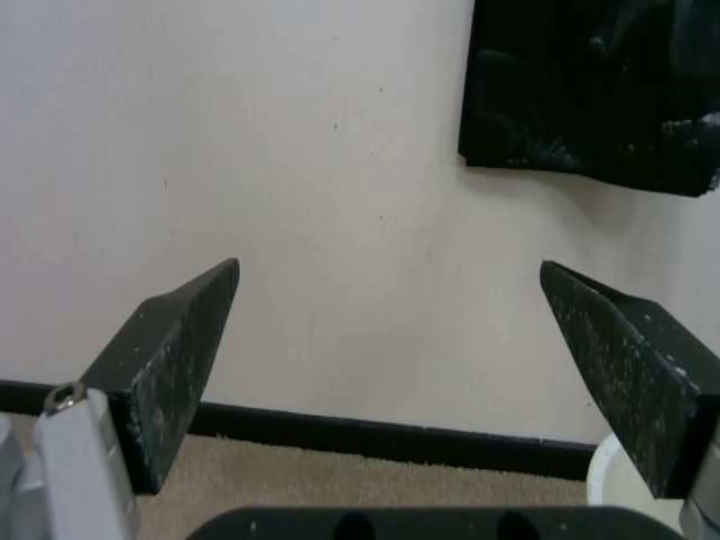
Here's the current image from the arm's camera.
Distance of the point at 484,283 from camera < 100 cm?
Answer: yes
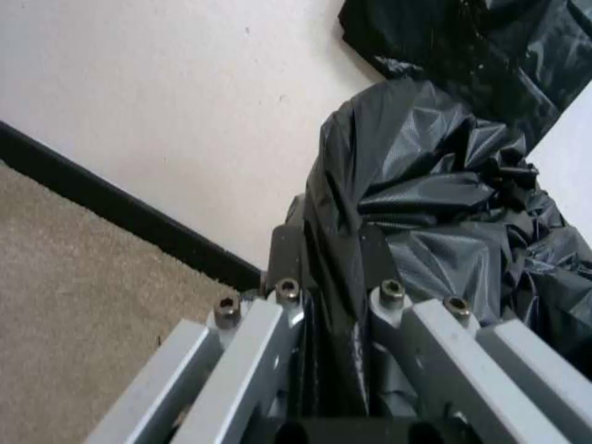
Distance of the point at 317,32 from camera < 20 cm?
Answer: no
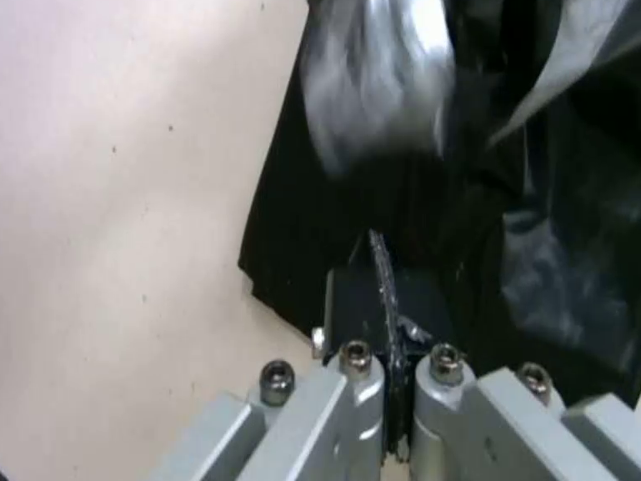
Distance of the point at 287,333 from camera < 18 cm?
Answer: no
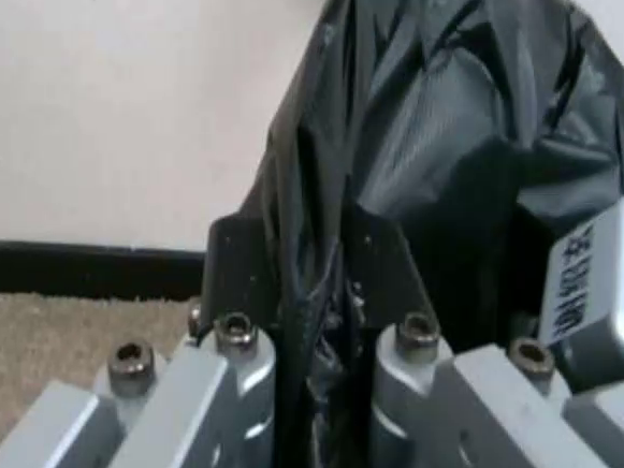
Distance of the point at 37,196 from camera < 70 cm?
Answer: yes
